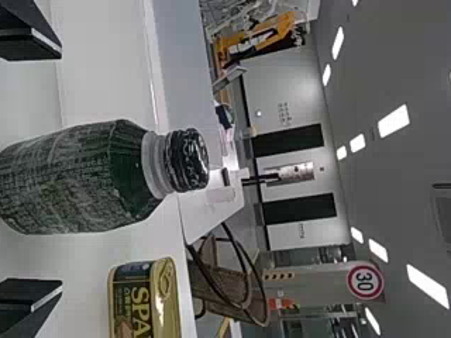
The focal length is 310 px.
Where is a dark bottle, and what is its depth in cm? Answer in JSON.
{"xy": [82, 179], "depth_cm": 17.3}
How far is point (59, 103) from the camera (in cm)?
27.2
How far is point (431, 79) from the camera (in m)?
3.39
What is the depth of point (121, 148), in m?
0.17
